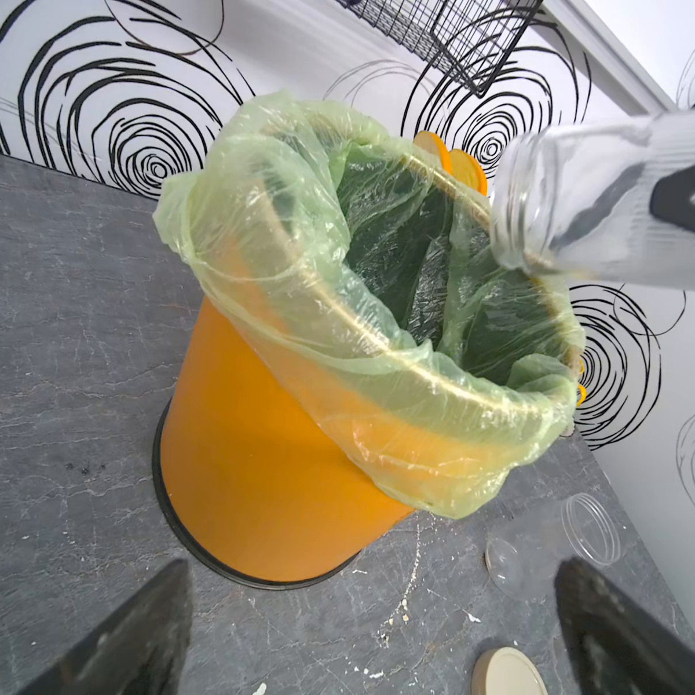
(1) How far does the hand need to go straight ahead to be even with the orange bucket at <271, 508>? (in inches) A rough figure will do. Don't use digits.
Solution: four inches
(2) Right or left: which way to slide the gripper toward the orange bucket at <271, 508>?
Solution: left
